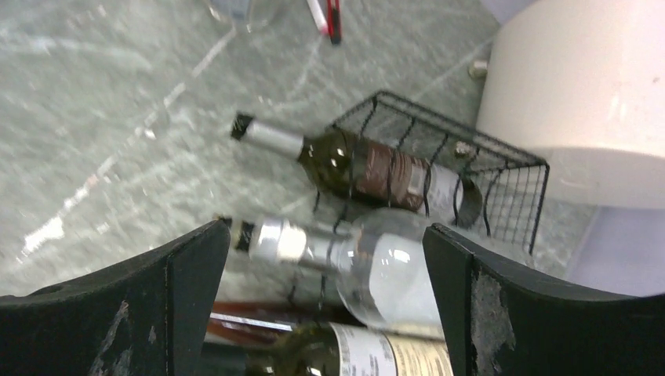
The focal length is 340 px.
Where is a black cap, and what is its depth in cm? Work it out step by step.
Location: (243, 121)
Endpoints: (234, 138), (246, 114)
Size in the image = √((246 - 234)² + (138 - 114)²) = 27 px
True size ≈ 2.5 cm
Depth = focal length · true size / size in the image = 340 · 2.5 / 27 = 31.5 cm
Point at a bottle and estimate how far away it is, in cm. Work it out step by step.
Location: (321, 153)
Endpoints: (233, 125), (480, 211)
Size in the image = √((480 - 233)² + (211 - 125)²) = 262 px
True size ≈ 28.6 cm
Depth = focal length · true size / size in the image = 340 · 28.6 / 262 = 37.1 cm
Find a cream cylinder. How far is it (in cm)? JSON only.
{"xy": [573, 102], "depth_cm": 29.6}
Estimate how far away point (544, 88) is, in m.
0.322
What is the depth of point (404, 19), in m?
0.458
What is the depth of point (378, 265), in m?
0.240
